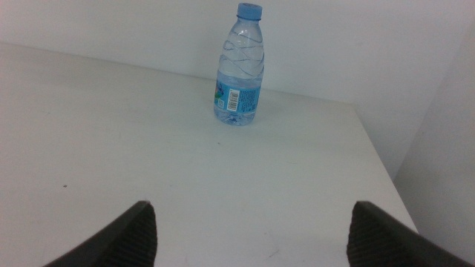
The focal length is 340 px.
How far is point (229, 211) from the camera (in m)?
0.34
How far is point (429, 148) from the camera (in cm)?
62.7
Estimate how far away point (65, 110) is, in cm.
45.5
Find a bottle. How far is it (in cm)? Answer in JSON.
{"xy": [241, 58], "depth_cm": 44.6}
